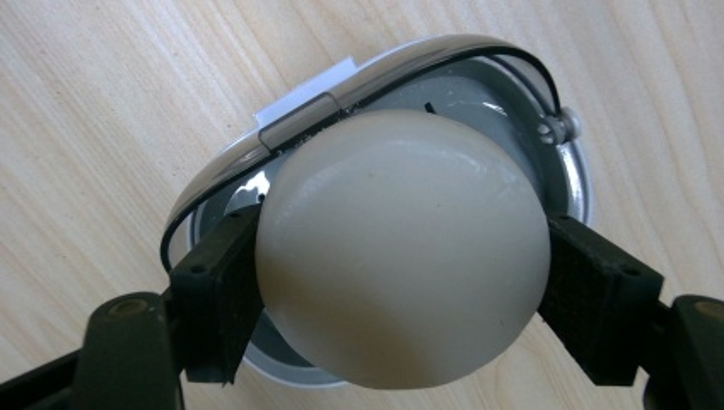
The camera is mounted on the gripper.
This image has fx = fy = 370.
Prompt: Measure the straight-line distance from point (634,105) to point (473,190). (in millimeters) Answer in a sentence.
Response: As the crow flies, point (634,105) to point (473,190) is 125mm.

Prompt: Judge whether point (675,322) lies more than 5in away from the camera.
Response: no

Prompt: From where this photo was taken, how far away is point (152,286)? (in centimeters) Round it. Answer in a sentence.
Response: Relative to the camera, point (152,286) sits at a depth of 17cm.

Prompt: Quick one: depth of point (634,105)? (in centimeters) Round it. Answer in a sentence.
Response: The range from the camera to point (634,105) is 15cm.

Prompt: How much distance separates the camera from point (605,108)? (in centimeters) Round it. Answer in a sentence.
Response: Measured from the camera, point (605,108) is 15cm away.

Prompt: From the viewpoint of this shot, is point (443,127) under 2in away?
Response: no

